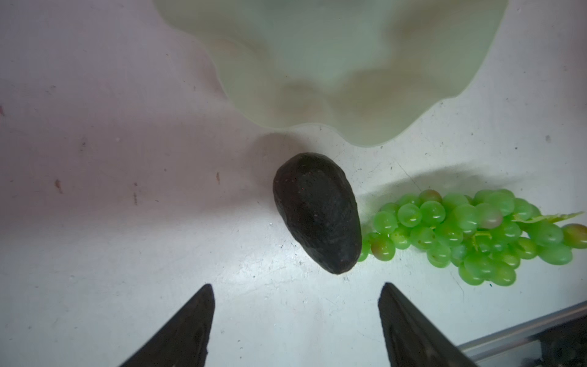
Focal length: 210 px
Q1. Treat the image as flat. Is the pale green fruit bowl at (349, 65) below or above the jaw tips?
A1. The pale green fruit bowl at (349, 65) appears above the jaw tips in the image.

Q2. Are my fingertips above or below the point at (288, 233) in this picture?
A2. In the picture, the fingertips are below the point at (288, 233).

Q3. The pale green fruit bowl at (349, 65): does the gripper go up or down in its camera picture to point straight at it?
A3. That's a move up.

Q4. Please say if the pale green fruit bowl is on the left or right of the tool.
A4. Pretty sure it's right.

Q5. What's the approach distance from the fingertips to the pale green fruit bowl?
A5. Roughly 14.2cm.

